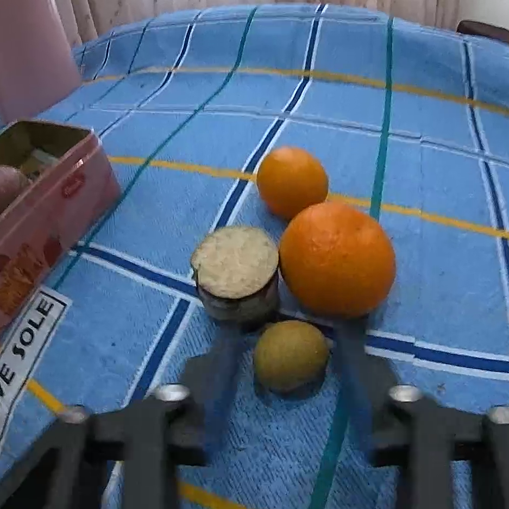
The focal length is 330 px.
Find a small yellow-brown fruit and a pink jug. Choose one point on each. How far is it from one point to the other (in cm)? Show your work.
Small yellow-brown fruit: pixel (291, 353), depth: about 10.7 cm
Pink jug: pixel (25, 56), depth: about 28.0 cm
Offset across the image: about 43.5 cm
Depth offset = 28.0 - 10.7 = 17.3 cm
Distance = sqrt(offset across the image^2 + depth offset^2) = sqrt(43.5^2 + 17.3^2) = 46.8 cm
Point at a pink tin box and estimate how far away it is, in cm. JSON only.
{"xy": [46, 154], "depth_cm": 22.9}
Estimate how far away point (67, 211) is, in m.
0.16
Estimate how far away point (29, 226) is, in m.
0.14
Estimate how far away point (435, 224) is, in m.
0.17
